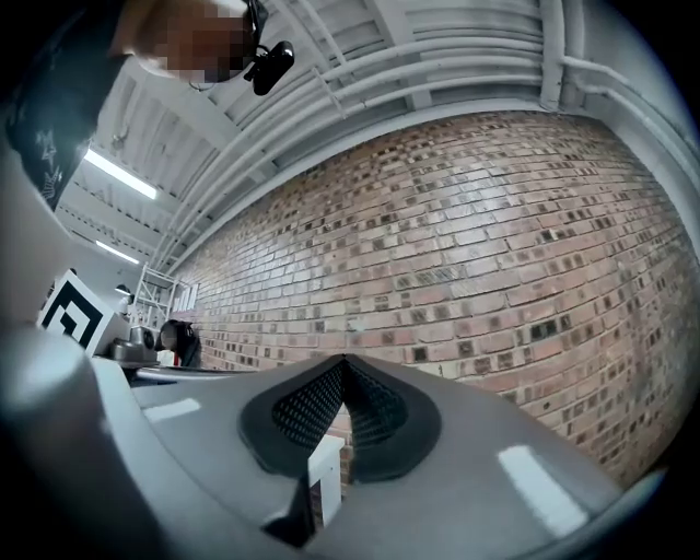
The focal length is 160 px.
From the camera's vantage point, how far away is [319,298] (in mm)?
659

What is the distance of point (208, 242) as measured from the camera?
5.591 ft

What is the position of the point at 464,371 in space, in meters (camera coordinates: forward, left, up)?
(0.361, -0.325, -0.268)

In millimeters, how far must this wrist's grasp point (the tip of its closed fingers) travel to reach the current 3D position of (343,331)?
481

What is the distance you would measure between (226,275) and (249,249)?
0.31 meters

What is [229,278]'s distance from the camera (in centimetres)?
109.1

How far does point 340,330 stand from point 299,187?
3.344 feet

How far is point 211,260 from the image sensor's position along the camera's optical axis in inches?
55.58

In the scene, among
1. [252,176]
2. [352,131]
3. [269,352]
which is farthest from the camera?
[252,176]

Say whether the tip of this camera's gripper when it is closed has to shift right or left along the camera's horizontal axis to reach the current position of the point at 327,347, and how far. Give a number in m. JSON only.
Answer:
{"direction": "left", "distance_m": 0.063}

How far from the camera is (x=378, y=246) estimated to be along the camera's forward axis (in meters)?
0.62

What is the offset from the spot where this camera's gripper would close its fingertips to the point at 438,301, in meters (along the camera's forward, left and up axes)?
(0.356, -0.286, -0.028)

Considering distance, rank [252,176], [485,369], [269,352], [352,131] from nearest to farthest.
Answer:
[485,369]
[269,352]
[352,131]
[252,176]

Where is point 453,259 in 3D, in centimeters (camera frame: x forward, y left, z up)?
(48.1, -34.6, 4.9)

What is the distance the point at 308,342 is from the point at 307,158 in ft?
4.75

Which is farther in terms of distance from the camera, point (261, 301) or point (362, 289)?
point (261, 301)

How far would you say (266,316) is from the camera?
2.508 ft

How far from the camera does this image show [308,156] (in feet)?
4.10

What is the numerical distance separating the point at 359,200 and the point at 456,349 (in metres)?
0.72

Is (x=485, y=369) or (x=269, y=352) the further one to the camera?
(x=269, y=352)

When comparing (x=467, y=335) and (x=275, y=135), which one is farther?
(x=275, y=135)

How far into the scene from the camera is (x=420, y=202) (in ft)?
1.99

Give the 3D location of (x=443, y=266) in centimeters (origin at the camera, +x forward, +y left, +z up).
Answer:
(49.3, -31.5, 2.8)

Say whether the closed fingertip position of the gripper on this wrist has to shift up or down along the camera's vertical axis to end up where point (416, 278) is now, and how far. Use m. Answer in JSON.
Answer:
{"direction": "up", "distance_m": 0.041}

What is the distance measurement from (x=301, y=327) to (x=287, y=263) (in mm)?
355

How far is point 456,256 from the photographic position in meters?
0.48

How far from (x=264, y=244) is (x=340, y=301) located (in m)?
0.71
